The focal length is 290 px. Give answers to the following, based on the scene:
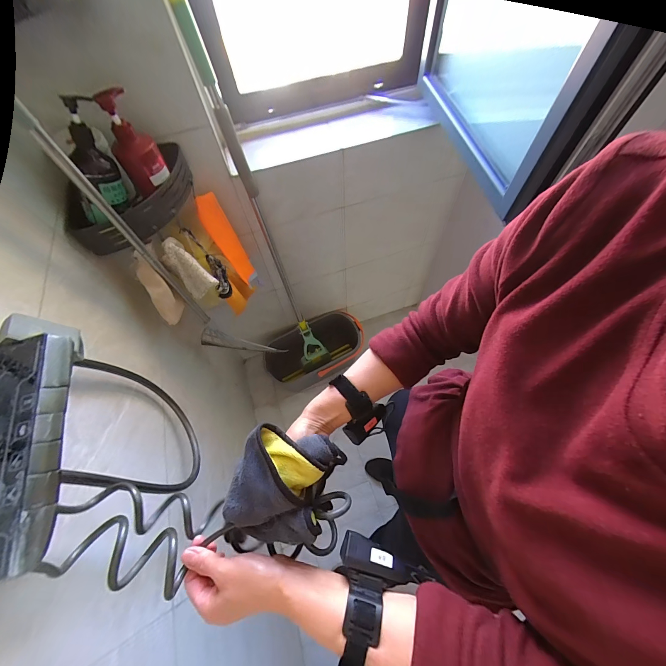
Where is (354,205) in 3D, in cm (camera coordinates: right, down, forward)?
(6.9, -40.0, 90.7)

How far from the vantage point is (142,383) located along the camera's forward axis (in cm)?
56.9

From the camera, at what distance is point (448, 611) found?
0.27 m

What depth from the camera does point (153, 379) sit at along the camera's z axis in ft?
1.97

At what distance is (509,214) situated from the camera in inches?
20.46

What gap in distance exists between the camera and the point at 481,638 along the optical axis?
0.25 meters

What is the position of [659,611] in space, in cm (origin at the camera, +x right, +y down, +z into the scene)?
(16.0, 13.7, 14.1)

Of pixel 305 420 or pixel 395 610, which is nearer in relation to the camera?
pixel 395 610

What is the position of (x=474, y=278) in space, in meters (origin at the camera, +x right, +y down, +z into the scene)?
(0.143, -0.056, 0.291)

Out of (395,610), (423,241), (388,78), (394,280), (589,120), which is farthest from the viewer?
(394,280)

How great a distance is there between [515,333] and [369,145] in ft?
2.47

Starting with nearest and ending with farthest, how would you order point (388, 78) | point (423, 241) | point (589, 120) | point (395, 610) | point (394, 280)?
point (395, 610)
point (589, 120)
point (388, 78)
point (423, 241)
point (394, 280)

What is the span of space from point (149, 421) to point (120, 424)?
0.08 meters

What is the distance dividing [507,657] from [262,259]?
3.103 feet

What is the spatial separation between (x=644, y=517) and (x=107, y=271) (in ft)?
2.65

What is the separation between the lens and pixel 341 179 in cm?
80.4

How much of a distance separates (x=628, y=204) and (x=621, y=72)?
33.0cm

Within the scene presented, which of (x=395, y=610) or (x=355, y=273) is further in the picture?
(x=355, y=273)

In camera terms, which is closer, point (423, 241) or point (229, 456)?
point (229, 456)

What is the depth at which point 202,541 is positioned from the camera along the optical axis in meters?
0.34

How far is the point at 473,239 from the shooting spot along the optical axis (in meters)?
1.35

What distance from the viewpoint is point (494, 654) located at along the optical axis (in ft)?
0.79

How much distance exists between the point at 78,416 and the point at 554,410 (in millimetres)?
569
